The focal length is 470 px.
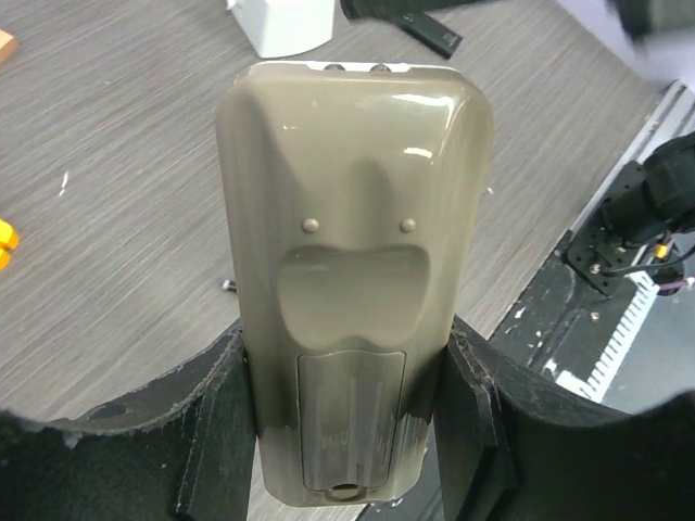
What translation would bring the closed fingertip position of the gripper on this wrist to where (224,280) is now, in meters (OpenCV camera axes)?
(-0.110, -0.001, 0.266)

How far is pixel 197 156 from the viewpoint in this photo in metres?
0.45

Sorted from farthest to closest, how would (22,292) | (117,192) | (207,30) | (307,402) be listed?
(207,30) > (117,192) > (22,292) > (307,402)

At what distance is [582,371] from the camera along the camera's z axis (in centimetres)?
47.0

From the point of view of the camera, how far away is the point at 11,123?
416 mm

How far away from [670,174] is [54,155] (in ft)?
1.87

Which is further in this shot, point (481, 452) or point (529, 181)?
point (529, 181)

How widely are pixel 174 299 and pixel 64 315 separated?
0.08 m

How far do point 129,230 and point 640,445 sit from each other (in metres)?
0.43

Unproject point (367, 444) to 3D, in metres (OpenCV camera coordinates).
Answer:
(0.005, 0.046, 0.116)

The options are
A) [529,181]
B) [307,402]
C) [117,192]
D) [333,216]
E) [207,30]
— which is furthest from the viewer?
[529,181]

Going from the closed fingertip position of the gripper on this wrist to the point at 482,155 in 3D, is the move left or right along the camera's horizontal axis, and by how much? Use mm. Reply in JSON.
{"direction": "right", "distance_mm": 22}

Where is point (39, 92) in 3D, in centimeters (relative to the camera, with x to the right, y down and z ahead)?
(-27.9, -15.2, 43.2)

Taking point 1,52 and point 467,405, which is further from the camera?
point 1,52

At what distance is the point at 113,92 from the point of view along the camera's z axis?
449 millimetres

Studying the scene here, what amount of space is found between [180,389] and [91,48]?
1.611 feet

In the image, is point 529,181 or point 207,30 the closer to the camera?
point 207,30

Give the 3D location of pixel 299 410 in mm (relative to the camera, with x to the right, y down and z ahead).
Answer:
(-11, 35, 109)

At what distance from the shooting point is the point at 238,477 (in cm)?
10.1

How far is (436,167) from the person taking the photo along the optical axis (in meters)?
0.08

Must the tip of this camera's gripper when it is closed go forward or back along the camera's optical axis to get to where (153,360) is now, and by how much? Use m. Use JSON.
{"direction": "forward", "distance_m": 0.230}

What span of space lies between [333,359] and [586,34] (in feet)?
2.48

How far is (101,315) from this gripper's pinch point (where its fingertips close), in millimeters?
307

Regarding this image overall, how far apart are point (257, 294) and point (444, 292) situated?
38 mm

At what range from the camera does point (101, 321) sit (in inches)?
14.94

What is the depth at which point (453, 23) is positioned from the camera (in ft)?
1.98

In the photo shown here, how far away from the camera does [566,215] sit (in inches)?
21.24
